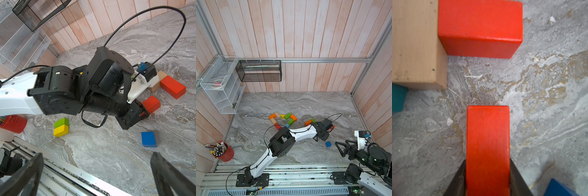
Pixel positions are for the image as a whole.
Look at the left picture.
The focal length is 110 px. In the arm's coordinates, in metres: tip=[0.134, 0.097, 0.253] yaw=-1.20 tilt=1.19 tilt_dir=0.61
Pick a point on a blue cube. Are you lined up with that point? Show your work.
Blue cube: at (148, 139)
Where the gripper would land if lowered straight down: (151, 177)
Offset right in the image ≈ 0.018 m (measured in the arm's xy plane; from this camera angle, the point appears left of the landing spot)
Offset up in the image ≈ 0.072 m
Image right, in the arm's axes = (cos(yaw), sin(yaw)) = (cos(-1.20), sin(-1.20)) = (0.362, -0.932)
Image up, in the arm's axes = (-sin(yaw), cos(yaw)) = (0.932, 0.362)
Move = offset right × image right + offset up × image up = 0.018 × (0.362, -0.932) + 0.072 × (0.932, 0.362) = (0.074, 0.009) m
Goal = tip + move = (0.134, 0.097) + (0.074, 0.009) = (0.208, 0.106) m
Length of the move = √(0.074² + 0.009²) = 0.075 m
Lined up (within 0.02 m)? 0.075 ≥ 0.02, so no
